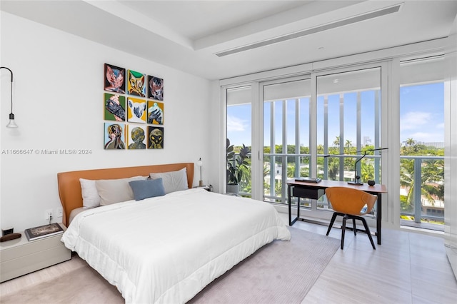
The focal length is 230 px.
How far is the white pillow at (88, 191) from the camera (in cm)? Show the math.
Opposite edges: (88, 179), (91, 208)
Actual size ≈ 36.5 cm
Size in the image = √((91 − 88)² + (208 − 179)²) = 29 px
Distance from the camera = focal length × actual size / size in the image = 230 × 36.5 / 29 = 289.5 cm
